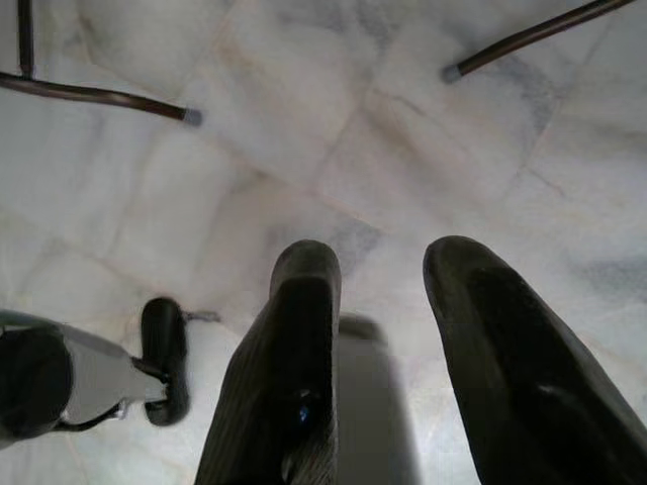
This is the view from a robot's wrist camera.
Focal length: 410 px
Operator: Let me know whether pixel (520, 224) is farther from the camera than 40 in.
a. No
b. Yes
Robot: a
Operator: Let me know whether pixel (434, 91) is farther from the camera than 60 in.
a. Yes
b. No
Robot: b
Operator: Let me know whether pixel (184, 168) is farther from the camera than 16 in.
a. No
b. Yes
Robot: b
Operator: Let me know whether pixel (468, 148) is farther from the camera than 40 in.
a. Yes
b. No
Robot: b
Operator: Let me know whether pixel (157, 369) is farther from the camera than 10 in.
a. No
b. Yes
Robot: b
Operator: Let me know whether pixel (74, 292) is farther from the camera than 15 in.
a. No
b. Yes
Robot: b
